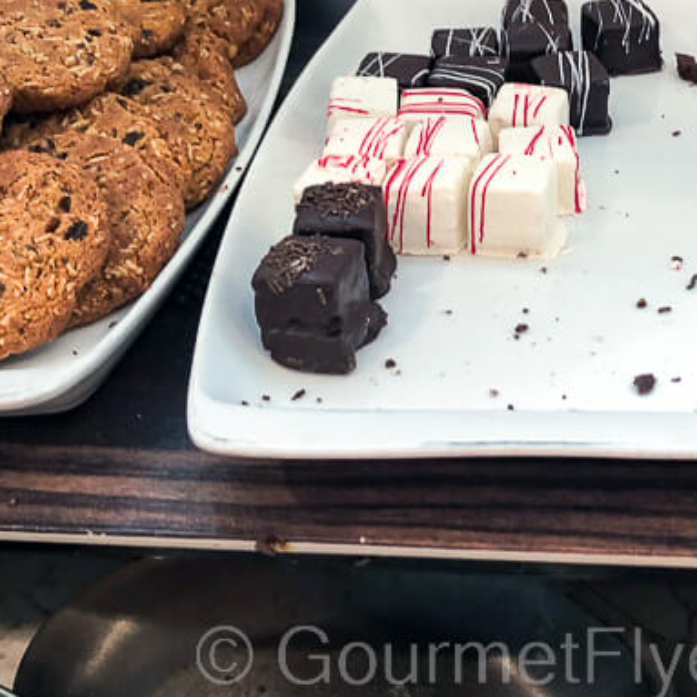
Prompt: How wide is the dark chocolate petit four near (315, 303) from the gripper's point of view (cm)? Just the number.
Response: 3.0

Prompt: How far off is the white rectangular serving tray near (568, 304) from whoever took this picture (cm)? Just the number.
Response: 44.1

